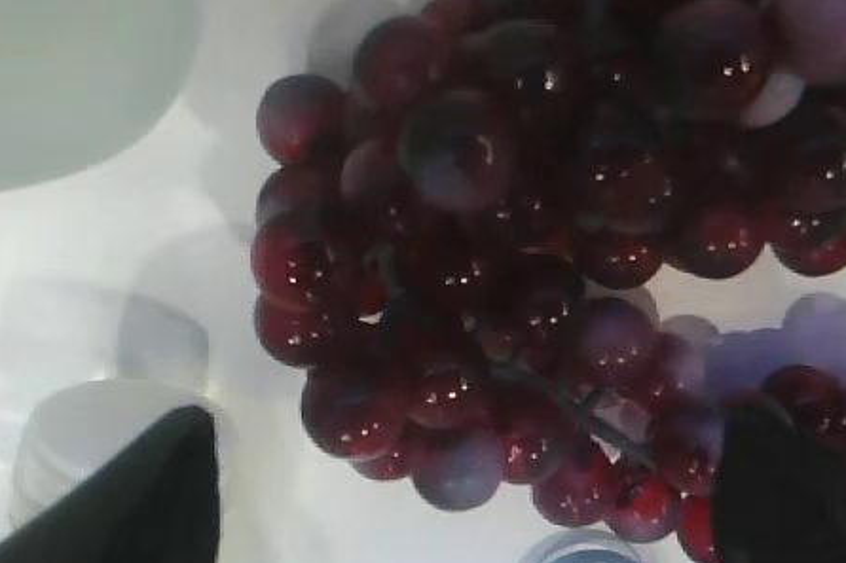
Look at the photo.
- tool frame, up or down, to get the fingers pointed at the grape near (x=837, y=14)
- up
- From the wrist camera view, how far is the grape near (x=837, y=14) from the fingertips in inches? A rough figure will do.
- 3 in
